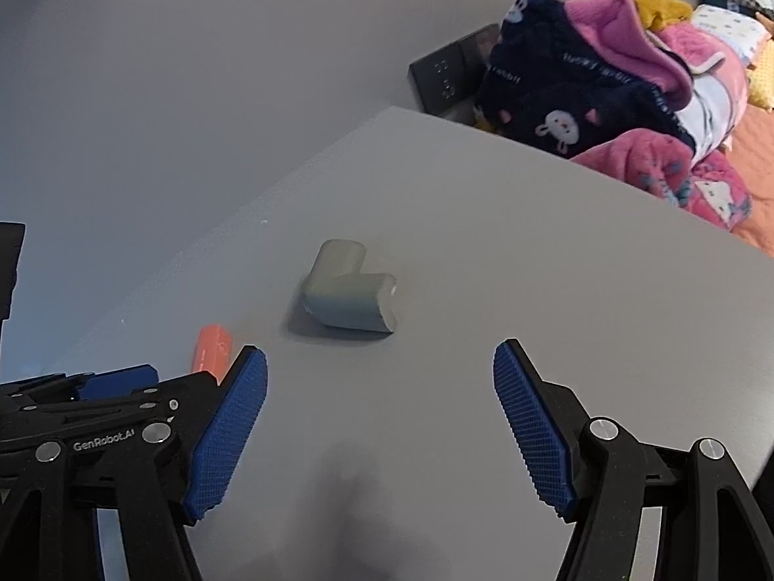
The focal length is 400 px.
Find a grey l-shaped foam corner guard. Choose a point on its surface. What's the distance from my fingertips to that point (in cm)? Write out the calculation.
Where the fingertips would meet: pixel (386, 358), depth ≈ 12.9 cm
Grey l-shaped foam corner guard: pixel (339, 296), depth ≈ 24.5 cm
Ahead = object depth - fingertip depth = 24.5 - 12.9 = 11.6 cm
Right of the fingertips ≈ -2.7 cm
Down from the fingertips ≈ -0.6 cm
Total distance = √(ahead² + right² + down²) = √(11.6² + (-2.7)² + (-0.6)²) = 11.9 cm
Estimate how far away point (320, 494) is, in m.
0.186
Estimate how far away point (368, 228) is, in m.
0.331
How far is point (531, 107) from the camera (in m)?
0.430
